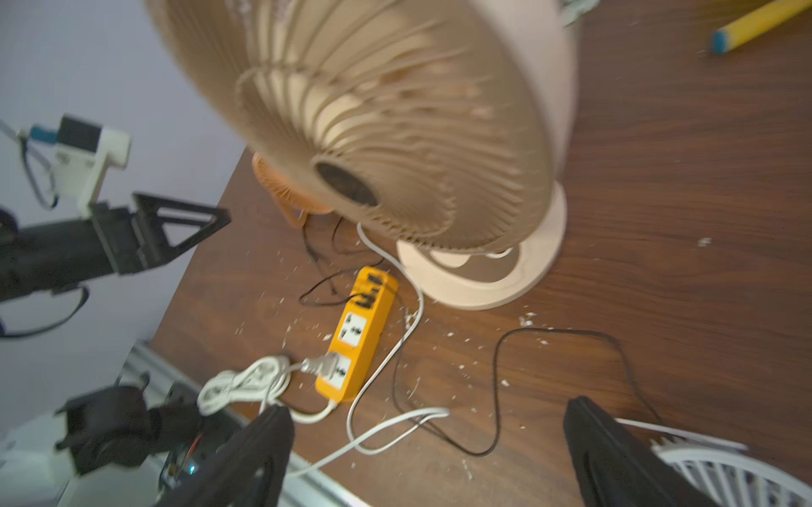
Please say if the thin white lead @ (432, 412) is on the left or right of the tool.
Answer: right
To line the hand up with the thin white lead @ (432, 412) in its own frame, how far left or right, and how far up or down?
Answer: The gripper should go 0.7 in to the right and 7.9 in down.
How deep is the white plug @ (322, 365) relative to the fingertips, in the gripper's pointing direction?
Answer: 7.5 in from the fingertips.
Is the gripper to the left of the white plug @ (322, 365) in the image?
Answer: no
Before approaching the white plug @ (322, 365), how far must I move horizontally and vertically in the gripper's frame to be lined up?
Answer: In the tool frame, pointing the fingers straight at the white plug @ (322, 365) calls for a shift of 4.5 in to the left and 7.1 in down.
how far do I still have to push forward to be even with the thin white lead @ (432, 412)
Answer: Approximately 5.9 in.
